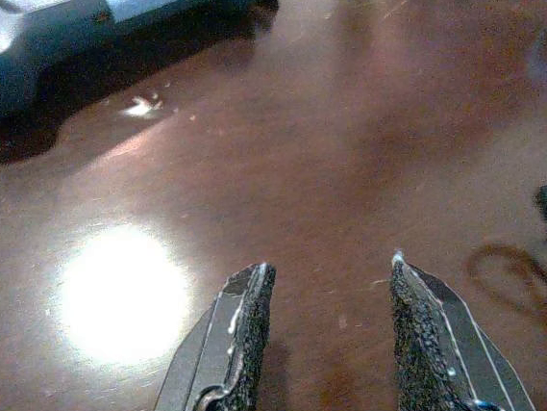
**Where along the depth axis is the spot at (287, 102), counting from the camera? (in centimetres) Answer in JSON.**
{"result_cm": 21.1}

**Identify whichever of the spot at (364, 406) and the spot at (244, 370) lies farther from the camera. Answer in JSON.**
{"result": "spot at (364, 406)"}

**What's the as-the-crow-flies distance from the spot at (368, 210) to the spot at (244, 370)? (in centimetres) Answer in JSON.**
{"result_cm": 10.9}

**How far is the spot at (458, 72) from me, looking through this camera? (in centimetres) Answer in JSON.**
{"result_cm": 25.1}

